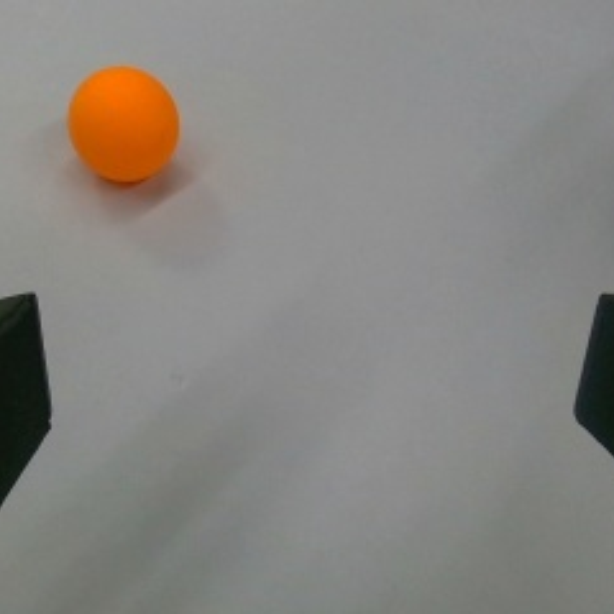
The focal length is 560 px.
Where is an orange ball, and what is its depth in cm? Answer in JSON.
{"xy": [124, 108], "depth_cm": 19.0}
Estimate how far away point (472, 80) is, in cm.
28.0
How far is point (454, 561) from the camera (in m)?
0.158
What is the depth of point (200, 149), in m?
0.232
